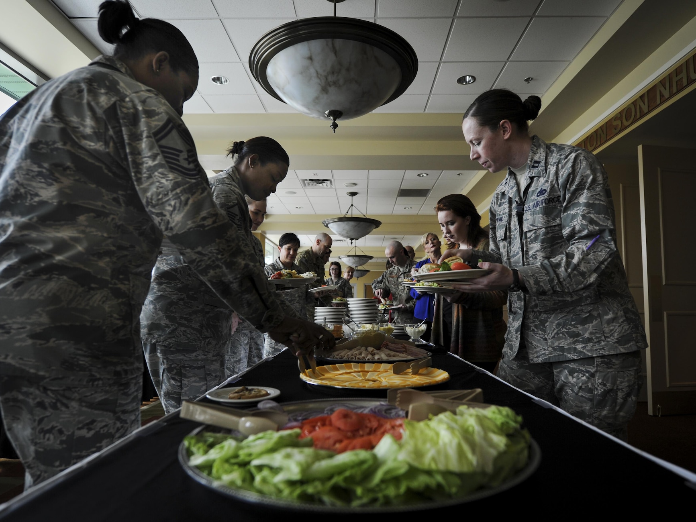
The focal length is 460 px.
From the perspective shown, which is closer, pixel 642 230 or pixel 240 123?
pixel 642 230

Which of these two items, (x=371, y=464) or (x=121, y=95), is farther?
(x=121, y=95)

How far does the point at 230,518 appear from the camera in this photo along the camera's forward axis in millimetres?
408

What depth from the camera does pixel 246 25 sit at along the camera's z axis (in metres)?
3.59

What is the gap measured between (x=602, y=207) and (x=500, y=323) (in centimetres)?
130

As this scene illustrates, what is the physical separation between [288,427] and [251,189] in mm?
1648

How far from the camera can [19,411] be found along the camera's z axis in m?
0.80

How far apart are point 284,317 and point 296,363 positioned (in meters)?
0.45

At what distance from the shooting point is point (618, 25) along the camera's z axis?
3.23 m

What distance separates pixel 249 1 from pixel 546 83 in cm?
286

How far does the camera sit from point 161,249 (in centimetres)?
121

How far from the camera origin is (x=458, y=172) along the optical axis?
7.15 metres

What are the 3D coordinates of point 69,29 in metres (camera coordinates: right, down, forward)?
(-2.17, -1.81, 3.63)

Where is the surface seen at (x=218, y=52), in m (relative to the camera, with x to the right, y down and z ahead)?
(-1.11, -1.80, 3.97)

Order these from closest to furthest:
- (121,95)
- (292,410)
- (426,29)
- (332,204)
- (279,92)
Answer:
(292,410), (121,95), (279,92), (426,29), (332,204)

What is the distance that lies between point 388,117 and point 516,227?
160 inches

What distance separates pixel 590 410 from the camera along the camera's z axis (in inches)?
49.1

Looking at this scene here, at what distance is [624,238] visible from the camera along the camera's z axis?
14.1ft

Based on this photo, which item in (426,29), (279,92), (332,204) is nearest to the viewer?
(279,92)

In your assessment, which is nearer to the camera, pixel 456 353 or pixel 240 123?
pixel 456 353

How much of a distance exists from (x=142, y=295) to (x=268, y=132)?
15.9ft

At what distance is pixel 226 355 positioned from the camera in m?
3.04

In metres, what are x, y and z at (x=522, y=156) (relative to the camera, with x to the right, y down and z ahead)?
(0.59, -0.35, 1.54)
